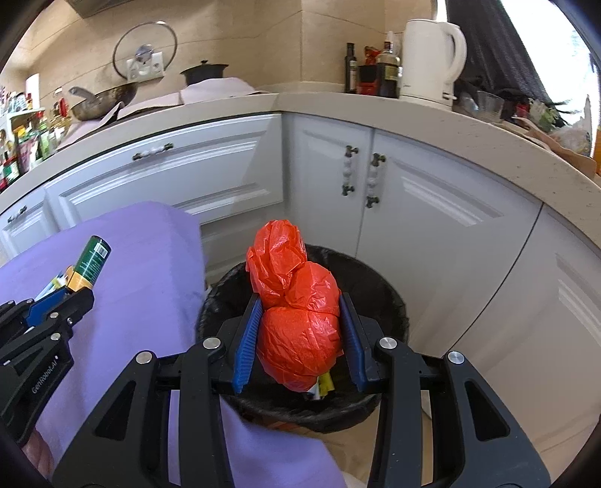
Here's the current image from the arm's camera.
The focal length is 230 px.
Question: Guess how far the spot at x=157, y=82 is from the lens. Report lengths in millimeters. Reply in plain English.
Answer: Along the camera's viewing axis, the spot at x=157, y=82 is 764 mm out.

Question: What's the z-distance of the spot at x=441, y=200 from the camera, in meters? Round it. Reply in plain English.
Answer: The estimated depth of the spot at x=441, y=200 from the camera is 0.33 m.

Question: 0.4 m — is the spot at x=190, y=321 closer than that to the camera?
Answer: Yes

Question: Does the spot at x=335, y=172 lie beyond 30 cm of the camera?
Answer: Yes

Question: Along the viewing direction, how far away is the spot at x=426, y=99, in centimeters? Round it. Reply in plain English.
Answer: The camera is separated from the spot at x=426, y=99 by 43 cm.

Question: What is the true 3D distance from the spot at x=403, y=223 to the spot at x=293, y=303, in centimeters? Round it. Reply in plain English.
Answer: Measured in 3D, the distance from the spot at x=403, y=223 to the spot at x=293, y=303 is 39 cm.

